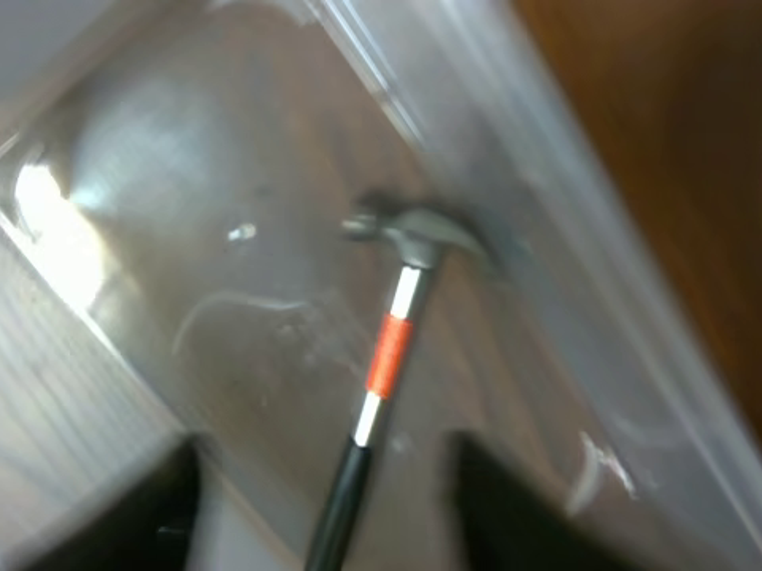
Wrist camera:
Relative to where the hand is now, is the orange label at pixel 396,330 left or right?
right
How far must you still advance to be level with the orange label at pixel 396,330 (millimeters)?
125 mm
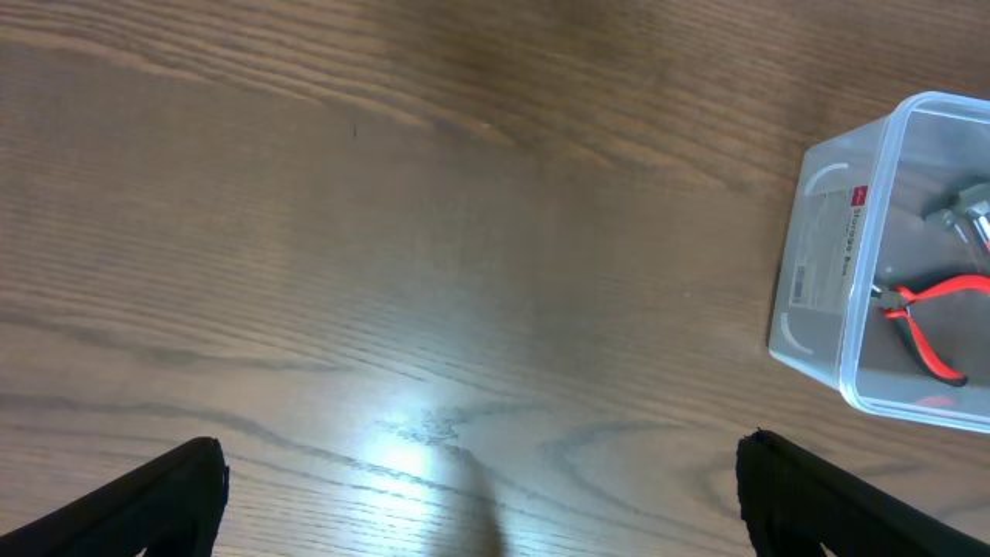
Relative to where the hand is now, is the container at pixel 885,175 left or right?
right
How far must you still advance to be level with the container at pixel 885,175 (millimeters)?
215 mm
